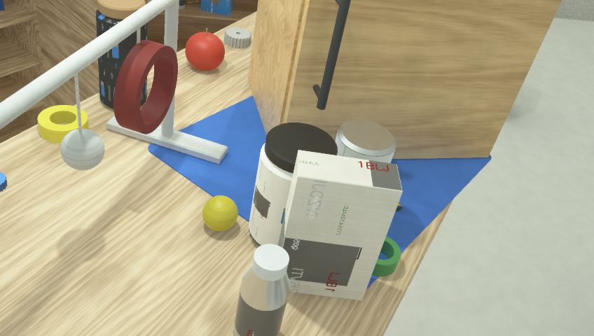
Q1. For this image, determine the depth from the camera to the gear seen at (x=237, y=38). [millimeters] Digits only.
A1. 991

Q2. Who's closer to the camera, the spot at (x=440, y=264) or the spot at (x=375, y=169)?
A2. spot at (x=375, y=169)

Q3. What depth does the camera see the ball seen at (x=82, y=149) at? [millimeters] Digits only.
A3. 523

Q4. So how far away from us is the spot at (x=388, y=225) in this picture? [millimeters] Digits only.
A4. 529

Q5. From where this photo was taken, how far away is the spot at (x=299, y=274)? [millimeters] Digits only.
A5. 571

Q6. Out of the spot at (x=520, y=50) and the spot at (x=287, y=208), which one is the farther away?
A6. spot at (x=520, y=50)

